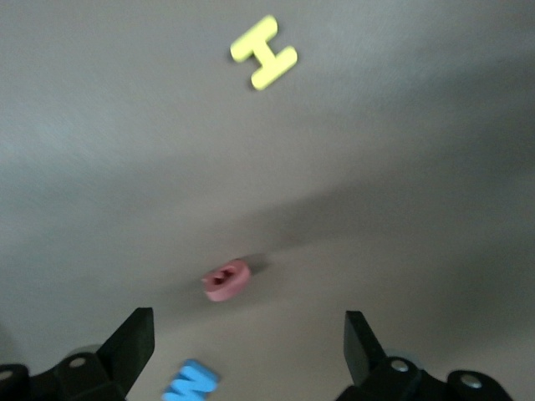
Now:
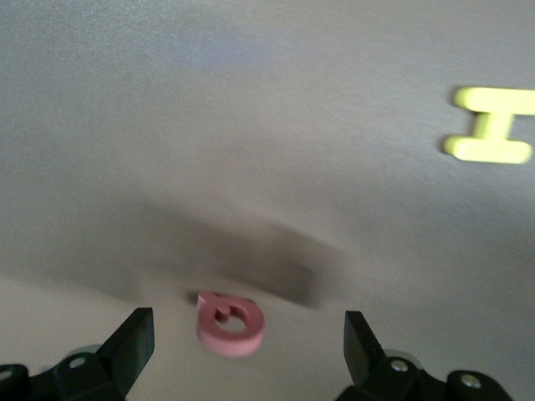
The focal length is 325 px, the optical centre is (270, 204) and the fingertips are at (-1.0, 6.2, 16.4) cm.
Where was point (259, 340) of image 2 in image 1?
[245, 275]
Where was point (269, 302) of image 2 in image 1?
[249, 252]
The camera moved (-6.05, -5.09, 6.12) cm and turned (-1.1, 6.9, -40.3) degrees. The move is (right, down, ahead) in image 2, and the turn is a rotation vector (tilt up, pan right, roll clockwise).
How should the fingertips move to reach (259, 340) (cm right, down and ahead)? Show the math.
Same point in image 1: (245, 275)
Lens distortion: small
Corrected for the turn = (245, 275) rotated by (1.1, -6.9, 40.3) degrees = (169, 224)
Parallax in y = 224 - 340 = -116 px
Pixels from centre = 224 - 204 = 20 px
Depth = (focal length * move down - pixels from centre * move ahead) / parallax = (325 * (-5.09) - 20 * 6.12) / (-116) = (-1654.25 - 122.4) / (-116) = -1776.65 / (-116) = 15.3 cm
Right of the camera = (x - centre x) * depth / focal length = (259 - 270) * 15.3 / 325 = -0.5 cm
Down from the camera = (y - centre y) * depth / focal length = (340 - 204) * 15.3 / 325 = 6.4 cm
From the fingertips = (right, down, depth) - fingertips = (-0.5, 6.4, 15.3) - (-1.0, 6.2, 16.4) = (0.5, 0.2, -1.1) cm
Would closing now pinch that exact spot? yes
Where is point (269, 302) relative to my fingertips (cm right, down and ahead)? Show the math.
Same point in image 1: (249, 252)
Lens distortion: small
Corrected for the turn = (249, 252) rotated by (1.1, -6.9, 40.3) degrees = (188, 208)
Parallax in y = 208 - 302 = -94 px
Pixels from centre = 208 - 204 = 4 px
Depth = (focal length * move down - pixels from centre * move ahead) / parallax = (325 * (-5.09) - 4 * 6.12) / (-94) = (-1654.25 - 24.48) / (-94) = -1678.73 / (-94) = 17.9 cm
Right of the camera = (x - centre x) * depth / focal length = (269 - 270) * 17.9 / 325 = -0.1 cm
Down from the camera = (y - centre y) * depth / focal length = (302 - 204) * 17.9 / 325 = 5.4 cm
From the fingertips = (right, down, depth) - fingertips = (-0.1, 5.4, 17.9) - (-1.0, 6.2, 16.4) = (0.9, -0.8, 1.5) cm
Would closing now pinch that exact spot? maybe
